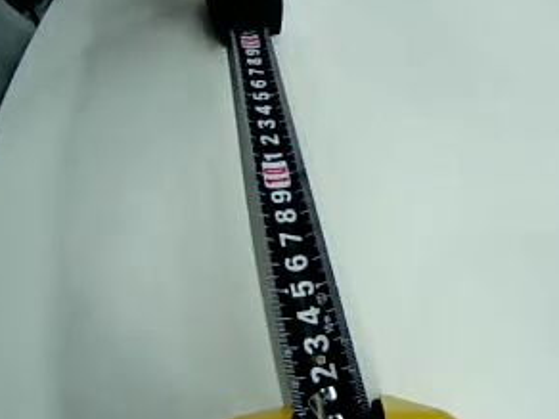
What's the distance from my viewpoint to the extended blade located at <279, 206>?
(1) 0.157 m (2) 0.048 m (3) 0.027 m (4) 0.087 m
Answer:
1
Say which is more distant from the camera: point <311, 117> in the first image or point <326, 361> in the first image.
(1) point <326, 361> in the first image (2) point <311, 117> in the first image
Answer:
2
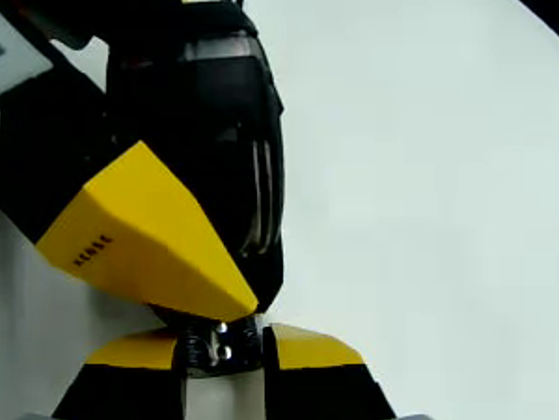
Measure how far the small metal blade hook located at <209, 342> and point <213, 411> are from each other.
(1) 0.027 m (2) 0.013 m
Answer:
1
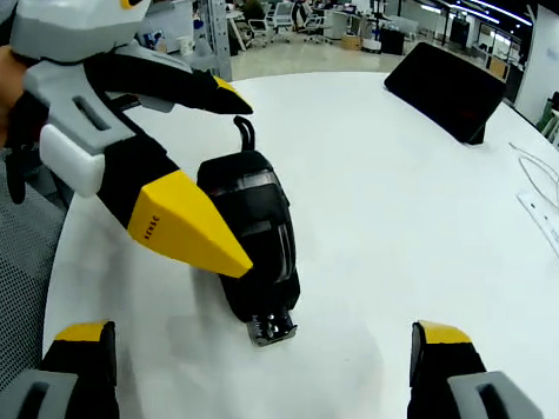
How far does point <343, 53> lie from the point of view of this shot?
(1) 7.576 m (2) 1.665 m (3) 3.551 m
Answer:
3
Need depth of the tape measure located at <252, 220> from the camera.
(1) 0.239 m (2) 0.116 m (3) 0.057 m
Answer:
2
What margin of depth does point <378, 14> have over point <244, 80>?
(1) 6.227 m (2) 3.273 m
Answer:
2
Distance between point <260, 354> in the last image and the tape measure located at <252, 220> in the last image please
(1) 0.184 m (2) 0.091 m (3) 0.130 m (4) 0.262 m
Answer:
2
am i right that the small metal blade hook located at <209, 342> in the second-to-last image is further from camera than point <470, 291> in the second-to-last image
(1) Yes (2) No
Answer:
2
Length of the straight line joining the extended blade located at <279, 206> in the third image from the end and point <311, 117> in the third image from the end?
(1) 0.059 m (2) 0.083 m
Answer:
1
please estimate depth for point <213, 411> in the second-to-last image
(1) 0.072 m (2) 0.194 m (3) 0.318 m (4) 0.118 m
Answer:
4
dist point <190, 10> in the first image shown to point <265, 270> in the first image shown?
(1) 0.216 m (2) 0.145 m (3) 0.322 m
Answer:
1
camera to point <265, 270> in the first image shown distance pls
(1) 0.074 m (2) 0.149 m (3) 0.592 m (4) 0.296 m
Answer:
2
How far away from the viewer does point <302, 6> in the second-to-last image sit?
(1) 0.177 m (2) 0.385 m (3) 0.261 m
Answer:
3
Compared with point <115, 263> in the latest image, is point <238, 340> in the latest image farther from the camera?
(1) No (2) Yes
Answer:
1
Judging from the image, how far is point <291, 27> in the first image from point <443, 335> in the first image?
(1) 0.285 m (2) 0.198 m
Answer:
2
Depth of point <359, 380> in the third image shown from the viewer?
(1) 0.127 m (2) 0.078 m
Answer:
1
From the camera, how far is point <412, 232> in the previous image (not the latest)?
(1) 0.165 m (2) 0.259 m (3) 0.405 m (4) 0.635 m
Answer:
1
